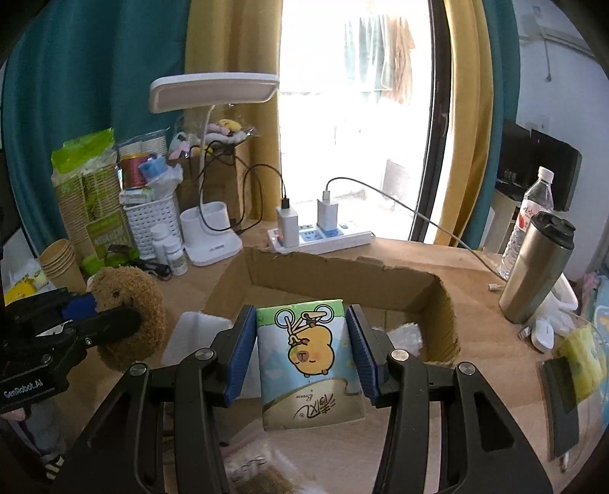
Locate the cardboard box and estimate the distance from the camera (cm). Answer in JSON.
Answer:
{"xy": [335, 274], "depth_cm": 29.2}

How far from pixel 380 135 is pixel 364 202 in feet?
2.401

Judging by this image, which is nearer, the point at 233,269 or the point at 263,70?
the point at 233,269

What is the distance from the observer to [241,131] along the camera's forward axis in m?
0.447

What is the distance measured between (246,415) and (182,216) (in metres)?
0.343

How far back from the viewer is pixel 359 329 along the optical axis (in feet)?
0.319

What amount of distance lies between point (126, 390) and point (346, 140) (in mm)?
1872

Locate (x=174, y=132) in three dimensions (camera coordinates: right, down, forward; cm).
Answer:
(-29.1, -26.9, 43.7)

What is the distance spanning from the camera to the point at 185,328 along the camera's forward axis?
8.16 inches

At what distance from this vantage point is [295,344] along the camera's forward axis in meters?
0.101

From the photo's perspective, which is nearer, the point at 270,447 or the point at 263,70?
the point at 270,447

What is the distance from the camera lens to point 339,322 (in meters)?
0.108

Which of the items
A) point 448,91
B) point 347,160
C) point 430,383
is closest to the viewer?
point 430,383

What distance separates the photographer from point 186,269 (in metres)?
0.367

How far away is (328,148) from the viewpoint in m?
1.781

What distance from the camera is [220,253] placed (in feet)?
1.294

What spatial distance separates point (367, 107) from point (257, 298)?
1.593 metres

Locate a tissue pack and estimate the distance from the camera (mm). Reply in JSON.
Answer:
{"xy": [308, 360], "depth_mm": 96}

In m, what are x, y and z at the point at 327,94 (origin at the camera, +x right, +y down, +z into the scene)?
(0.196, -1.141, 1.464)
